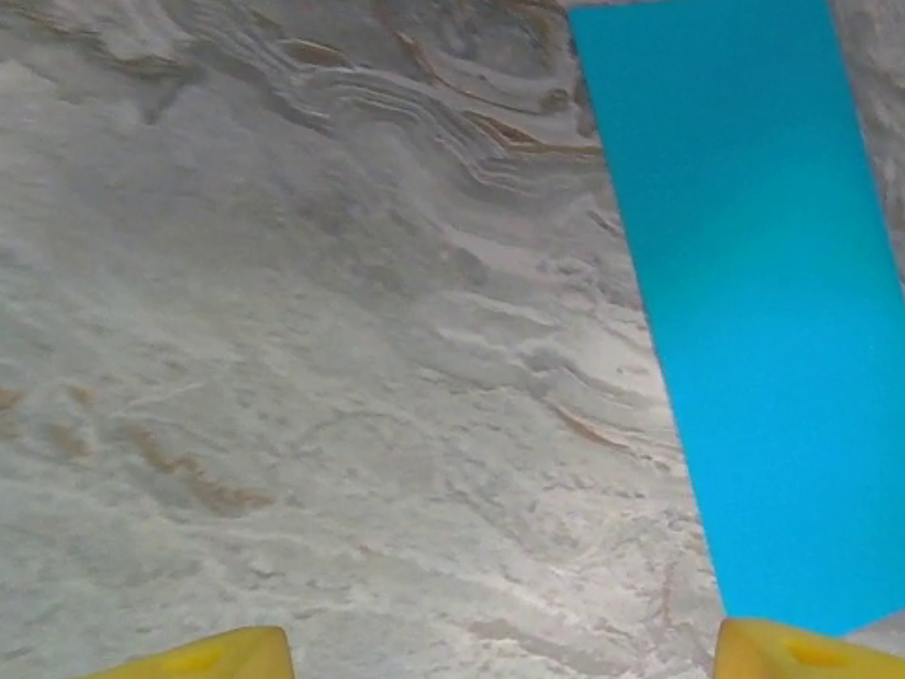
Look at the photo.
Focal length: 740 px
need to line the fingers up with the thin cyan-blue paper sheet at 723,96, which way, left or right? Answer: Going by the photo, right.
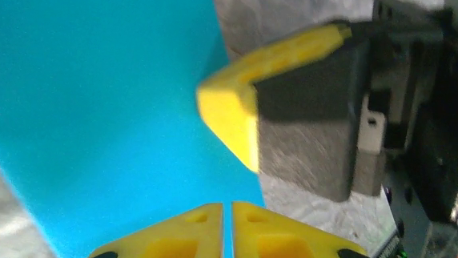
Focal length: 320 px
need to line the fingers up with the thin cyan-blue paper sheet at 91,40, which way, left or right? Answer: Going by the photo, left.
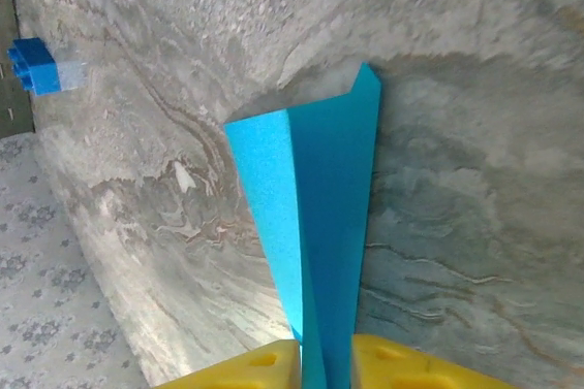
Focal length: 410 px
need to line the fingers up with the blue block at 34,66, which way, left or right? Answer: Going by the photo, left.
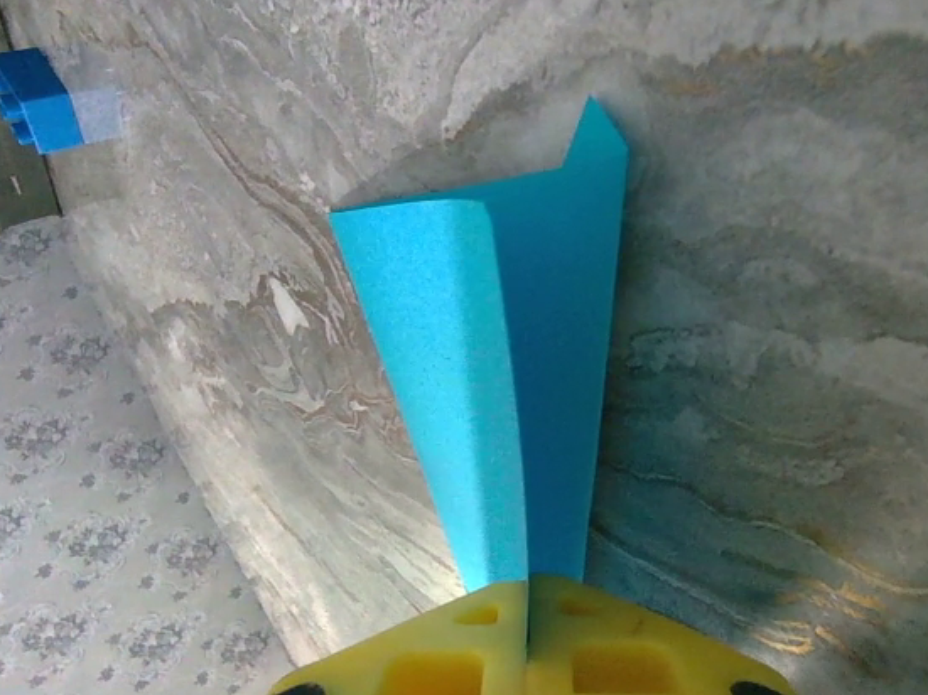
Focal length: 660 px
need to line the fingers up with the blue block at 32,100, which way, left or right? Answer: Going by the photo, left.
